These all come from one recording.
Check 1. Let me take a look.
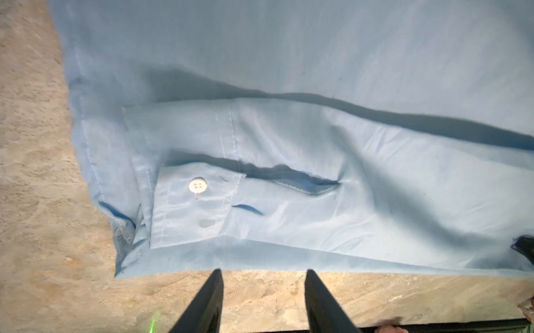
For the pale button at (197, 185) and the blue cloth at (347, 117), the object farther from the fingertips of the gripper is the blue cloth.
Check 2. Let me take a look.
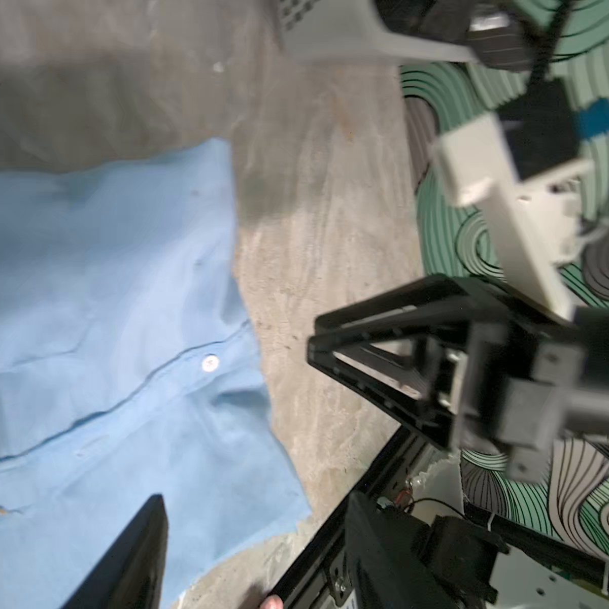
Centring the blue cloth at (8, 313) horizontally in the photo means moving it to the right.
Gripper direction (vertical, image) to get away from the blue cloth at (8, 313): down.
